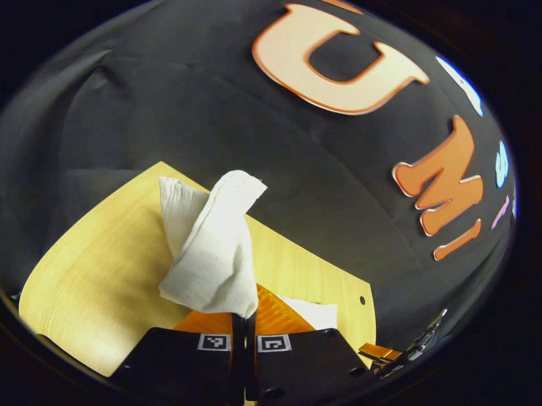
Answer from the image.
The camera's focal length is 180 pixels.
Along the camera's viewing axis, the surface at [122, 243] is 10 in out.
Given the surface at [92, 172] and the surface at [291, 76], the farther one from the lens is the surface at [92, 172].
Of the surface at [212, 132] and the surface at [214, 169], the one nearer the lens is the surface at [212, 132].
